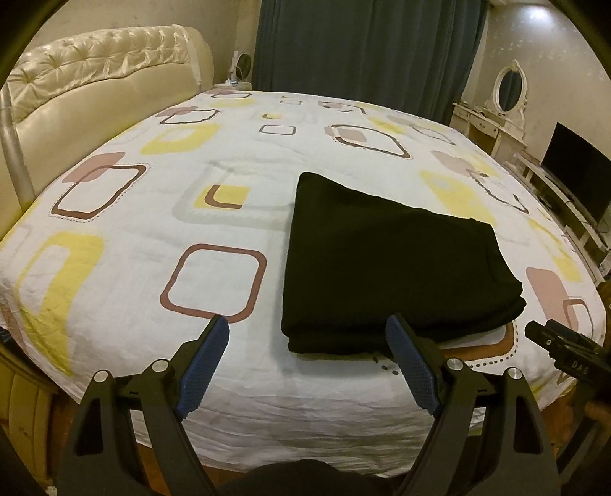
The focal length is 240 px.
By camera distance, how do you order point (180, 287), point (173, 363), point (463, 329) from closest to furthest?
point (173, 363) → point (463, 329) → point (180, 287)

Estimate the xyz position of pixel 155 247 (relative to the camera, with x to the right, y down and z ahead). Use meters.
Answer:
(-0.199, -0.011, 0.260)

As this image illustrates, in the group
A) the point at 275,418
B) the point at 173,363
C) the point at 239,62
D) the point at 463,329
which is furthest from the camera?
the point at 239,62

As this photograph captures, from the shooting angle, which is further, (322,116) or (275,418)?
(322,116)

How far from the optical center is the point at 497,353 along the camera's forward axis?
0.655 feet

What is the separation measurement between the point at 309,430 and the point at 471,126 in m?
3.06

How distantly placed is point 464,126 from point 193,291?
3.13 metres

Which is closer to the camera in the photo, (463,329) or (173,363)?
(173,363)

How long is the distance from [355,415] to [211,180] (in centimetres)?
41.2

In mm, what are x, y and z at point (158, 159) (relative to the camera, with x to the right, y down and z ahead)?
(-357, -230, 442)

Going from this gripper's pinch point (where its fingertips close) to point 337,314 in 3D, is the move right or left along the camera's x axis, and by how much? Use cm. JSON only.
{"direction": "right", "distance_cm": 2.4}

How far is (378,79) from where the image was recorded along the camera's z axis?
6.961ft

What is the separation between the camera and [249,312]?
0.22 metres

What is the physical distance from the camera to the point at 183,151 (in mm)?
475

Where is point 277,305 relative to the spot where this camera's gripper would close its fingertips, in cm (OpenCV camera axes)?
(-3.0, 1.4, 9.7)

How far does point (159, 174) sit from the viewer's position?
38.9 cm

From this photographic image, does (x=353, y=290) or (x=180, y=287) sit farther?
(x=180, y=287)

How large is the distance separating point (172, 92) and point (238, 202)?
1108 mm

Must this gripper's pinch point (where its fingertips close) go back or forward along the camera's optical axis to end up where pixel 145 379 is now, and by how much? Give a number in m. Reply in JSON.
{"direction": "back", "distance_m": 0.071}

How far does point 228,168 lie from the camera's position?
418 mm

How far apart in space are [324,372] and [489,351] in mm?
208

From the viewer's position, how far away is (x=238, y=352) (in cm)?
18.8

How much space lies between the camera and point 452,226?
271 millimetres

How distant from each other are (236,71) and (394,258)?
2.62 metres

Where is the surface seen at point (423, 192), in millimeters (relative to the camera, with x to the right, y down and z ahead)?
(248, -136, 446)

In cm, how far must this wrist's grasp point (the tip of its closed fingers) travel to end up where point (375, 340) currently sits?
8.3

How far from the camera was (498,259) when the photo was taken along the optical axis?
0.801ft
